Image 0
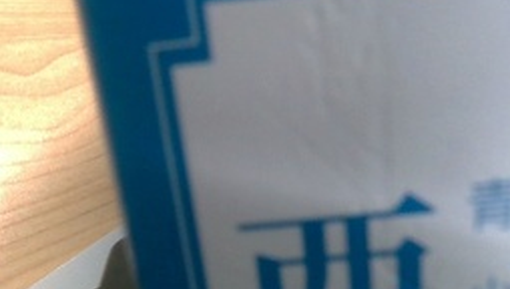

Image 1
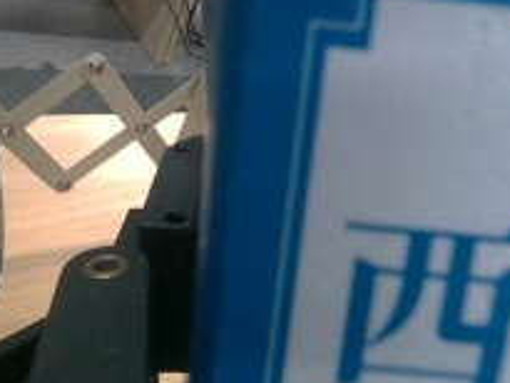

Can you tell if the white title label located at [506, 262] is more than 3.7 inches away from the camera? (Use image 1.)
No.
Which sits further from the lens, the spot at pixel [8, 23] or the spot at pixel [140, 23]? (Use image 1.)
That would be the spot at pixel [140, 23].
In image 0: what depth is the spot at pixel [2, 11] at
It's about 7 inches away.
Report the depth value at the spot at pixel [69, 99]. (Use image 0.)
About 7 inches from the camera.
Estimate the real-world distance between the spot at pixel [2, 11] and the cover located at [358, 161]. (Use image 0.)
My estimate is 7 inches.
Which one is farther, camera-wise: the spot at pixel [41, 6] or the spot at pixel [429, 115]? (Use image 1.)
That would be the spot at pixel [41, 6].
